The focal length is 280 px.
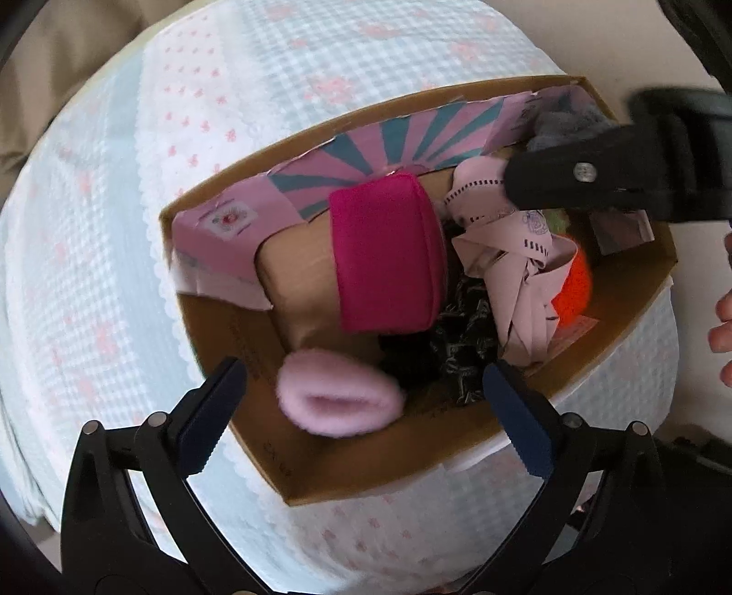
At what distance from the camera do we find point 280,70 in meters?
0.205

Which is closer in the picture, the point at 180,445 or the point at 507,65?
the point at 180,445

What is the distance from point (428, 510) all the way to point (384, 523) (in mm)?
37

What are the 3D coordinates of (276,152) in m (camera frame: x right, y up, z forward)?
(-0.036, 0.055, 0.102)

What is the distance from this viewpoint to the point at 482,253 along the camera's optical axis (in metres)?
0.136

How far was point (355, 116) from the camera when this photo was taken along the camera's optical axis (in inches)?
3.94

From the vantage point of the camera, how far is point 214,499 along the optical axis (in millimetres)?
171

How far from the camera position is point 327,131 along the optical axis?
0.103 metres

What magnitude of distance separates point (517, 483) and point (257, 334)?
9.51 inches

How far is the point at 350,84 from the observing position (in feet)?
0.657

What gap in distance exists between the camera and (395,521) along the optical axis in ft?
0.543

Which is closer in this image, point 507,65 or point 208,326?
point 208,326

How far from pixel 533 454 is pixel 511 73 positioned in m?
0.319

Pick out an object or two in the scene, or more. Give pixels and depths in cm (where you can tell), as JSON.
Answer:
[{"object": "pale pink stitched hat", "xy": [517, 256], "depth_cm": 12.5}, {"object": "bedspread", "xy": [137, 229], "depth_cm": 19.4}, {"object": "cardboard box", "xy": [458, 426]}, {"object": "magenta pouch", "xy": [384, 256]}, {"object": "orange plush", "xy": [577, 289], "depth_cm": 15.0}]

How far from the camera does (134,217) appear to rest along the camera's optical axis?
0.195 metres

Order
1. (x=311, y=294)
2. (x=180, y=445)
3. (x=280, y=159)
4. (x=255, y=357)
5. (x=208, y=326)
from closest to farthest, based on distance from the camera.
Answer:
(x=180, y=445) → (x=280, y=159) → (x=208, y=326) → (x=255, y=357) → (x=311, y=294)

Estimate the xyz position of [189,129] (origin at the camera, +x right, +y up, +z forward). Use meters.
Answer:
(-0.169, 0.152, 0.202)

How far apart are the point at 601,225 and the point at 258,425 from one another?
28.6cm
